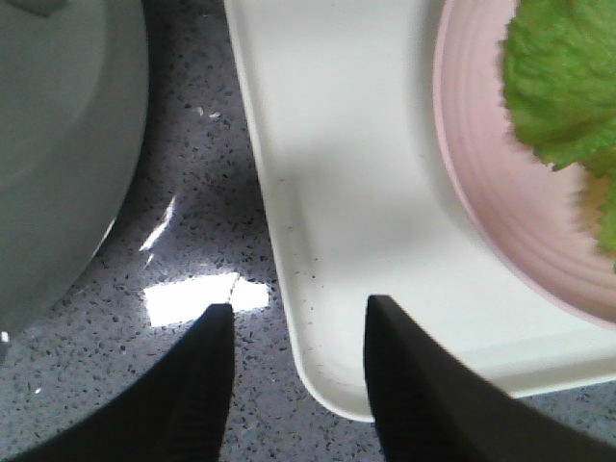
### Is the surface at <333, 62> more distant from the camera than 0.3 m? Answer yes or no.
no

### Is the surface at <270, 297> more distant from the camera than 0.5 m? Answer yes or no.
no

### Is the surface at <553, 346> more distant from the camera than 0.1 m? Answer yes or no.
yes

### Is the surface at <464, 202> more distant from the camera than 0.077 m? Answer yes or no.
yes

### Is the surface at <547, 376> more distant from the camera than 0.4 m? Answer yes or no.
no

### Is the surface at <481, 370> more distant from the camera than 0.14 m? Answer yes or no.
yes

